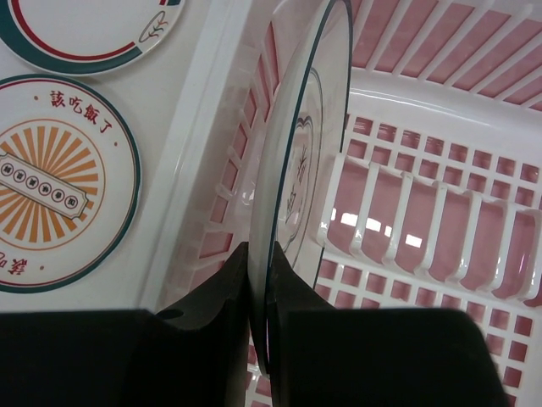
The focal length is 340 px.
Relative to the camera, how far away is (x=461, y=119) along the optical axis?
0.268 m

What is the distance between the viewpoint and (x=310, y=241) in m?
0.251

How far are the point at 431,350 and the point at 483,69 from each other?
253 mm

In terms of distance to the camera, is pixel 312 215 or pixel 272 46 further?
pixel 312 215

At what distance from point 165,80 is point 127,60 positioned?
0.034 m

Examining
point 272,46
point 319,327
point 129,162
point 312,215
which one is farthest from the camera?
point 129,162

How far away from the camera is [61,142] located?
281 millimetres

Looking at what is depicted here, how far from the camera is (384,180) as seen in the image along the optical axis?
266 mm

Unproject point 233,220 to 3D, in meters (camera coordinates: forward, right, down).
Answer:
(0.206, -0.024, 0.009)

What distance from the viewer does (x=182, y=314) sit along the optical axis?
2.97 inches

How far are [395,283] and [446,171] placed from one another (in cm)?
9.9

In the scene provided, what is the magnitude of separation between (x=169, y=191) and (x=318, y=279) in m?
0.161

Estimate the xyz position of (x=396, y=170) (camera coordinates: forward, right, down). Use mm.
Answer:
(266, 99, -28)

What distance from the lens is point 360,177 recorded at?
0.872 ft

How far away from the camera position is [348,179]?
10.46 inches

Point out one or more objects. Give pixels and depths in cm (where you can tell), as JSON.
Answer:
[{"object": "dish rack", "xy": [212, 110], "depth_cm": 13.6}, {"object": "upright dividers", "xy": [400, 218], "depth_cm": 26.4}, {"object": "held plate", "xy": [296, 170]}]

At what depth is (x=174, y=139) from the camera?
0.443ft

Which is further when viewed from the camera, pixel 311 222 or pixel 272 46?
pixel 311 222
